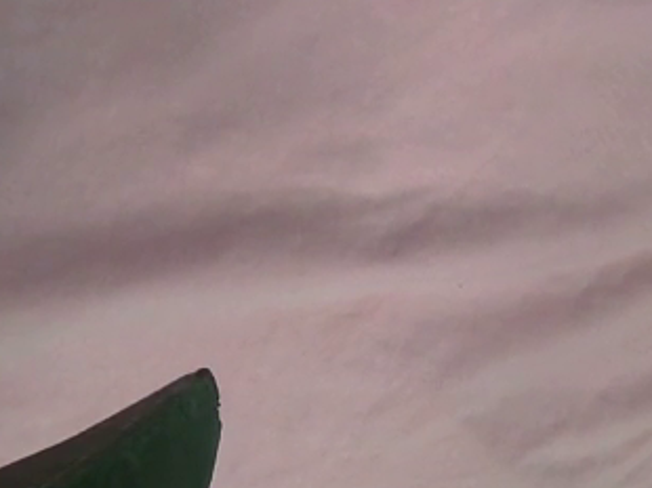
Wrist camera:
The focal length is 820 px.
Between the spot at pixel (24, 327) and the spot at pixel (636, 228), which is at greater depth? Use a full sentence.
Comparing how far the spot at pixel (24, 327) and the spot at pixel (636, 228) are from the camera, the farther is the spot at pixel (636, 228).
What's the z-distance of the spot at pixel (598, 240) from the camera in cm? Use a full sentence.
The spot at pixel (598, 240) sits 28.4 cm from the camera.
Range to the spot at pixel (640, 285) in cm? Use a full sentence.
The range from the camera to the spot at pixel (640, 285) is 30.4 cm.
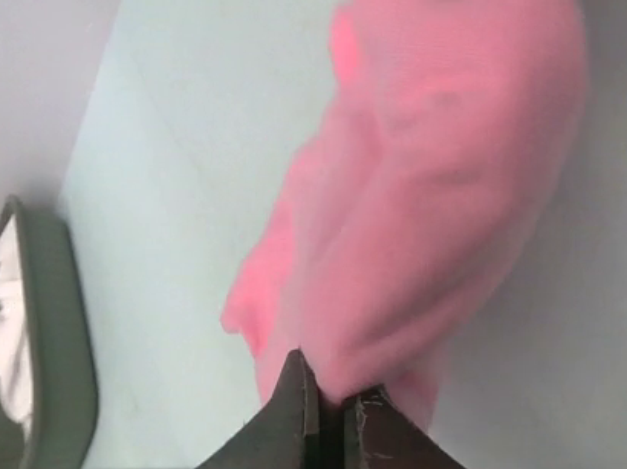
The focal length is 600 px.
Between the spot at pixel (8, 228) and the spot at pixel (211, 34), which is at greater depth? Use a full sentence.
Comparing how far the spot at pixel (8, 228) and the spot at pixel (211, 34) are from the camera, the farther is the spot at pixel (8, 228).
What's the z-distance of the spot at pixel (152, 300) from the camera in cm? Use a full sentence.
The spot at pixel (152, 300) sits 50.5 cm from the camera.
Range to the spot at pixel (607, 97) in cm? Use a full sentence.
The range from the camera to the spot at pixel (607, 97) is 20.6 cm.
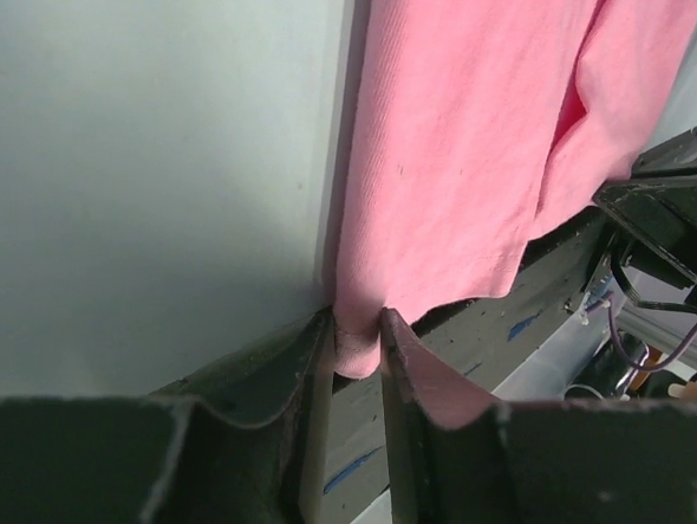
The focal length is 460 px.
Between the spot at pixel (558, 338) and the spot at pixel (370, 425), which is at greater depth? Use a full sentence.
Comparing how far the spot at pixel (558, 338) and the spot at pixel (370, 425) are from the camera, the farther is the spot at pixel (558, 338).
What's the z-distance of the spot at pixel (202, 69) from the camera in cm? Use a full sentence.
The spot at pixel (202, 69) sits 8.0 cm from the camera.
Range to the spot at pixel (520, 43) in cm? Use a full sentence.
The range from the camera to the spot at pixel (520, 43) is 13.4 cm.
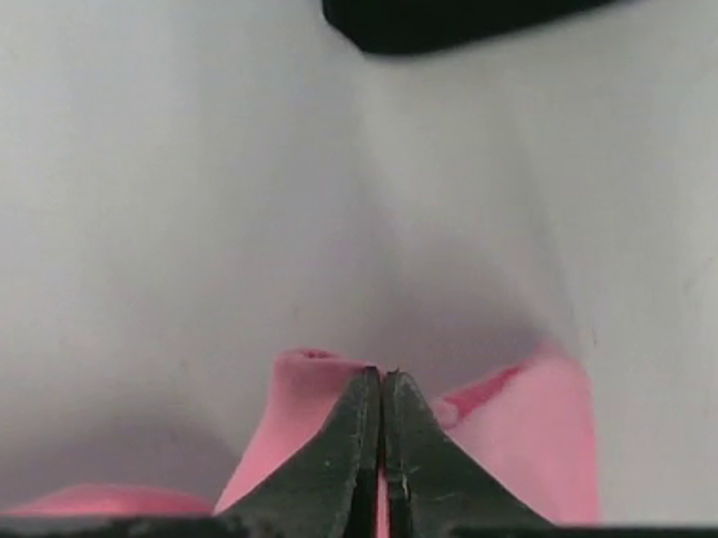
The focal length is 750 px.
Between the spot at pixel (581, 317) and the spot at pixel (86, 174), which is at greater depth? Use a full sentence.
Comparing how far the spot at pixel (581, 317) and the spot at pixel (86, 174) are from the camera, the farther is the spot at pixel (86, 174).
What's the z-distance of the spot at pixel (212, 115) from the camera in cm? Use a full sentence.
The spot at pixel (212, 115) sits 31.8 cm from the camera.
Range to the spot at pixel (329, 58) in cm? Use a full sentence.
The range from the camera to the spot at pixel (329, 58) is 30.8 cm.
